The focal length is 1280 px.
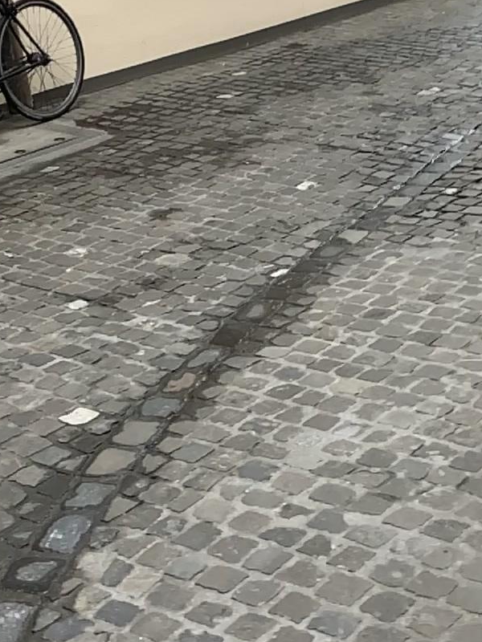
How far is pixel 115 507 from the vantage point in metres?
3.18

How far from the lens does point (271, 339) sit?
408 centimetres

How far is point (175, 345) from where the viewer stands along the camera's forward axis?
411 centimetres

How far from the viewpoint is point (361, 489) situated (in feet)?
10.3

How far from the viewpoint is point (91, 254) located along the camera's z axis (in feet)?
16.3

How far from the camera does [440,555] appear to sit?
282 cm

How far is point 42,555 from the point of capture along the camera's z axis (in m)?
3.01

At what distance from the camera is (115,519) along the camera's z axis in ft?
10.3
